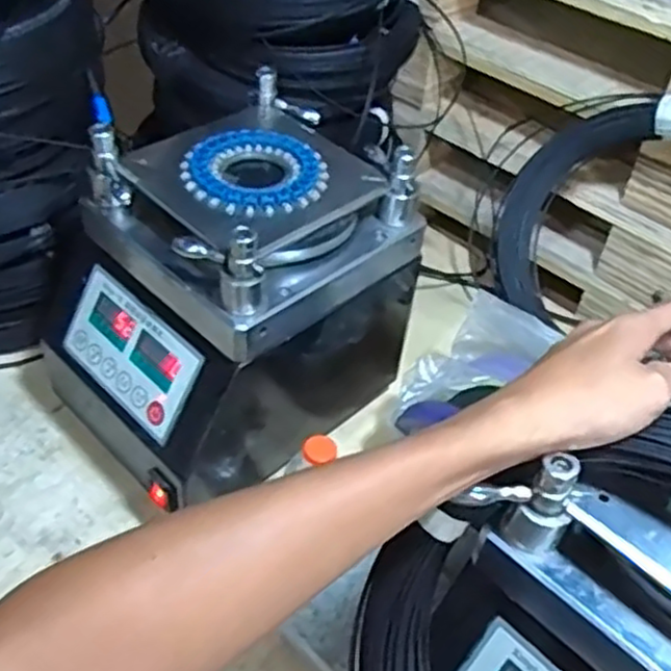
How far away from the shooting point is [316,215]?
23.38 inches

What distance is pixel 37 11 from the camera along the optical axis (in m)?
0.64

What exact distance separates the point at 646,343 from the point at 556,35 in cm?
74.1

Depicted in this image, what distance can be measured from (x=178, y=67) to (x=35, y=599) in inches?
27.98

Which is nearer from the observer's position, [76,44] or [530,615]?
[530,615]

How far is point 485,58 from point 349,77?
9.51 inches

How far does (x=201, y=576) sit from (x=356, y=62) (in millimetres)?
693

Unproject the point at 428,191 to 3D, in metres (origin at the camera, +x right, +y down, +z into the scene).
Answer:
(0.147, -0.228, 1.193)

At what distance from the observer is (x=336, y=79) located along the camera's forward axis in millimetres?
873

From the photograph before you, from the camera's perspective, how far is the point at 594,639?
18.14 inches

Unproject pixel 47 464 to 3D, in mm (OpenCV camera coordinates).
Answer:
(-274, 123, 715)

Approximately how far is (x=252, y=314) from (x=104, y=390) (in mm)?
182

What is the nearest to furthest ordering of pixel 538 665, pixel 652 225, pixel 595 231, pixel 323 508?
1. pixel 323 508
2. pixel 538 665
3. pixel 652 225
4. pixel 595 231

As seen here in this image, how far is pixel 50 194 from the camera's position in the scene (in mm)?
714

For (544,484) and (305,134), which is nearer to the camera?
(544,484)

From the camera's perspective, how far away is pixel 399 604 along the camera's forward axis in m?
0.46

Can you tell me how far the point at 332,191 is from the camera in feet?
2.01

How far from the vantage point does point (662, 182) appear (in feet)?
2.97

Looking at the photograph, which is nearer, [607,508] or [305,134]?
[607,508]

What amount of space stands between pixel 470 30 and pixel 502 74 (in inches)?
3.38

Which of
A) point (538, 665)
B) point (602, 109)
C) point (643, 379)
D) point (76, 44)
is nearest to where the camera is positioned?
point (643, 379)

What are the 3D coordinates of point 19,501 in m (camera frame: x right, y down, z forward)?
(-0.290, 0.152, 0.688)

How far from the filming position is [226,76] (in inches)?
33.50
